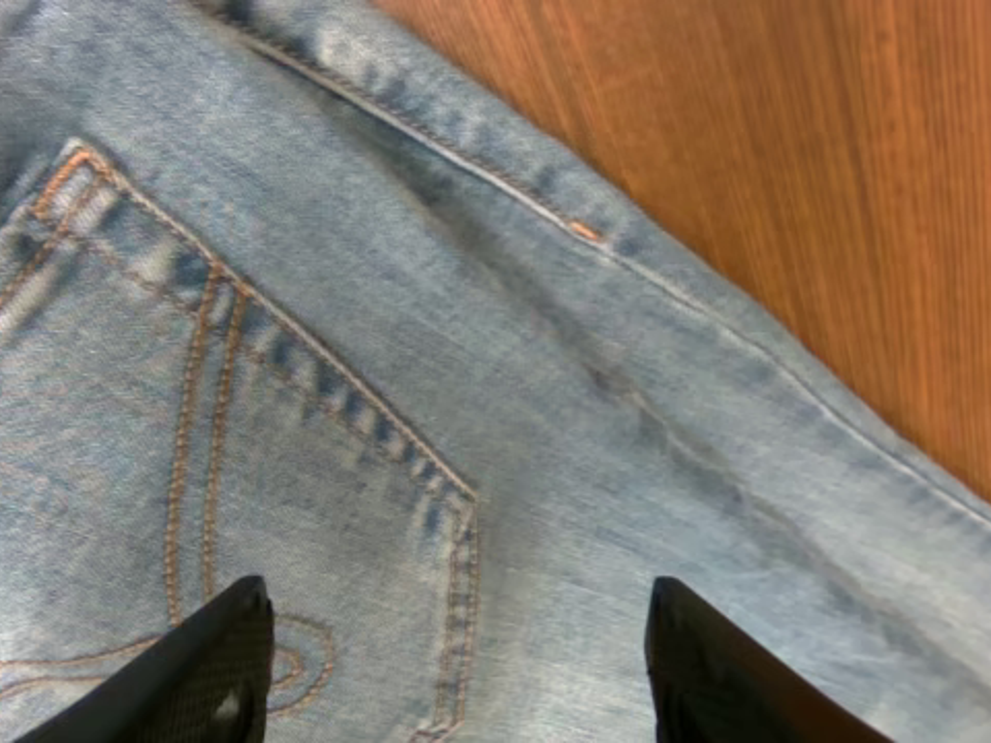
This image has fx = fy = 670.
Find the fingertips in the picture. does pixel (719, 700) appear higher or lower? lower
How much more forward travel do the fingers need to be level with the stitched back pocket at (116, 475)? 1.2 in
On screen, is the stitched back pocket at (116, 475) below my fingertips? no
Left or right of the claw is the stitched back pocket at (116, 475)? left
